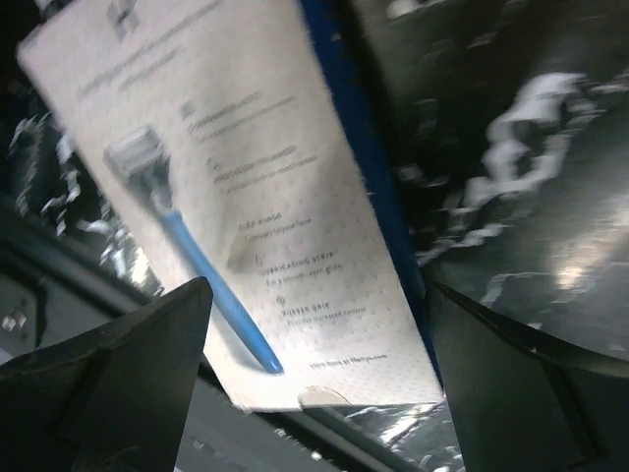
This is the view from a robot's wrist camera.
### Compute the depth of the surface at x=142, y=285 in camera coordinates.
The depth is 23.6 cm.

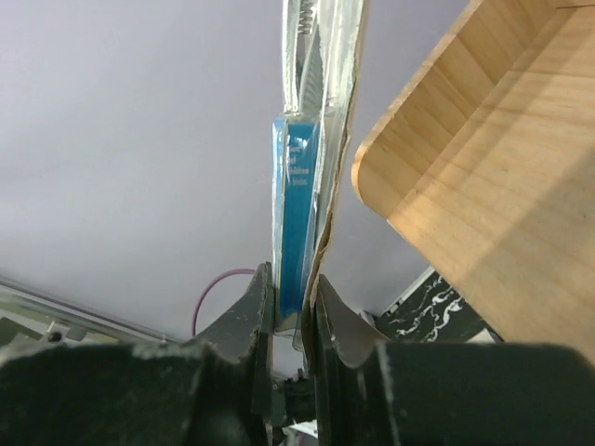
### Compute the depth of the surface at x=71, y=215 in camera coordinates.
The depth is 65.5 cm.

